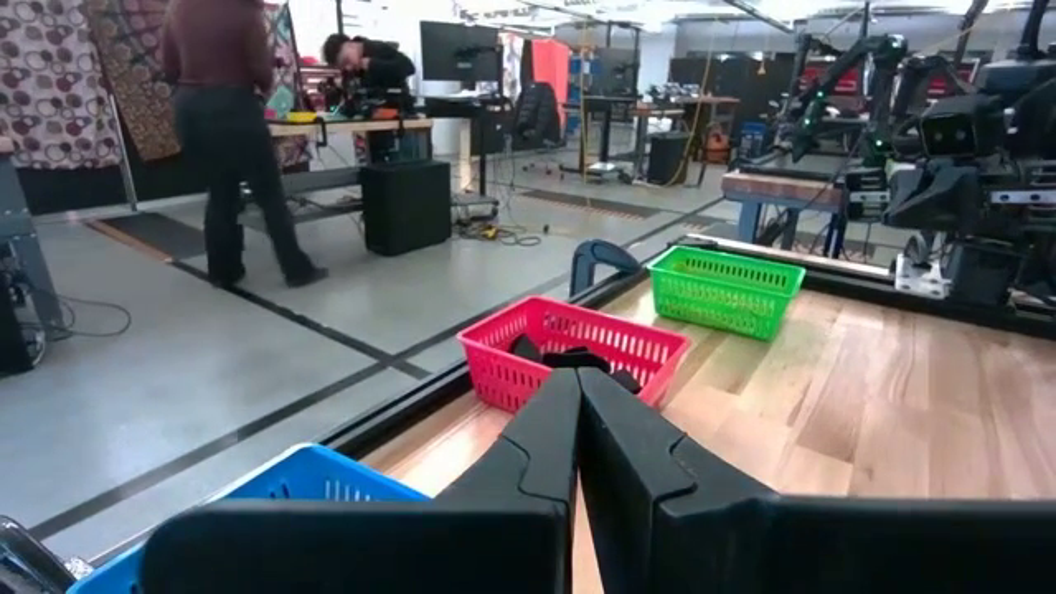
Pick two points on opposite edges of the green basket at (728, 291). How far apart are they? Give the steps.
Real size ~ 13.7 cm
Edge pixels: (651, 278), (788, 304)
Apparent size = sqrt((788 - 651)**2 + (304 - 278)**2) = 139 px
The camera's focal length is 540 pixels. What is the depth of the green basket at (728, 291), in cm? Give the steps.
Depth = focal length * real size / apparent size = 540 * 13.7 / 139 = 53.2 cm
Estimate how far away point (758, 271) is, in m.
0.624
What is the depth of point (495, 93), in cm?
460.2
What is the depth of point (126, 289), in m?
2.906
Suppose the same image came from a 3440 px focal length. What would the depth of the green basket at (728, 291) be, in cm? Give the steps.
Depth = focal length * real size / apparent size = 3440 * 13.7 / 139 = 339.1 cm
